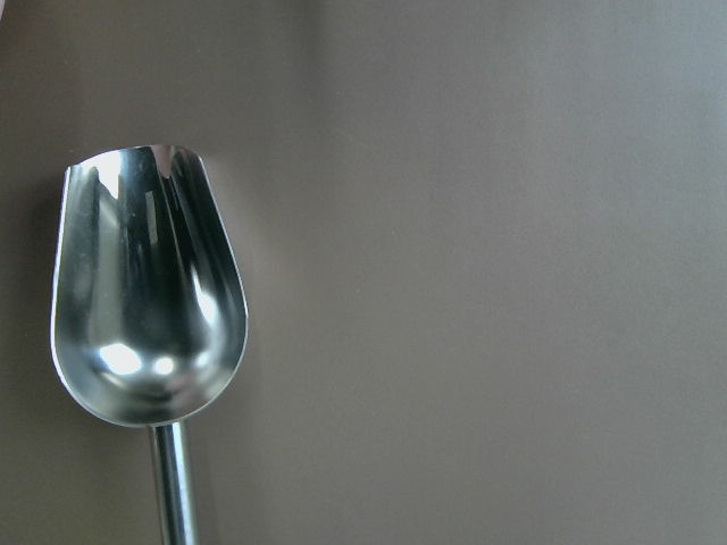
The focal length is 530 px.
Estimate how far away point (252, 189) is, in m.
0.297
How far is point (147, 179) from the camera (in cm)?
28.0
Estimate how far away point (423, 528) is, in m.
0.325
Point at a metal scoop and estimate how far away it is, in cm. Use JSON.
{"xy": [149, 285], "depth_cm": 27.5}
